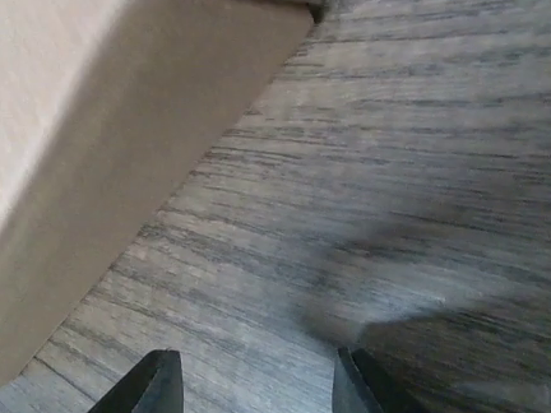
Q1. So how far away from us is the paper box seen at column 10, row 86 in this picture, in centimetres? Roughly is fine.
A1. 7 cm

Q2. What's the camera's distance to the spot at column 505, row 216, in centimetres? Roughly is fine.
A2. 8 cm

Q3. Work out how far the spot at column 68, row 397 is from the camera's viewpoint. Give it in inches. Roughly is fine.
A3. 7 in

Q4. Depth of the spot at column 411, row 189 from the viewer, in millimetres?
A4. 90 mm

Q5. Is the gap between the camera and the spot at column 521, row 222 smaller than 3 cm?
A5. No

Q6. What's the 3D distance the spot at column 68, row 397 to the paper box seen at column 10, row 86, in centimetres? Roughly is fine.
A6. 13 cm

